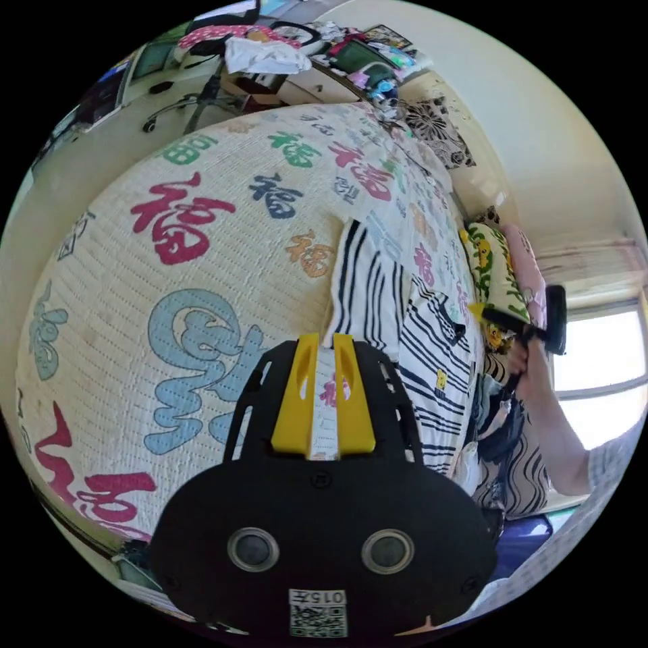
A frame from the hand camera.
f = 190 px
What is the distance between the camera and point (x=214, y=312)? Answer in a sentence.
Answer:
That's 5.7 inches.
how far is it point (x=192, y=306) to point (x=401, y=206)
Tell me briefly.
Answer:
Approximately 19.4 inches.
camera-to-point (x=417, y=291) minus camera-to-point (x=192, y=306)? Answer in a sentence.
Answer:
Point (x=417, y=291) is 8.7 inches farther back.
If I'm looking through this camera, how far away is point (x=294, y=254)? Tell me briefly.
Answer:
Roughly 7.7 inches from the viewpoint.
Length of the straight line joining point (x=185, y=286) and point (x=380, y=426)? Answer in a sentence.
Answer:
The distance is about 6.7 inches.
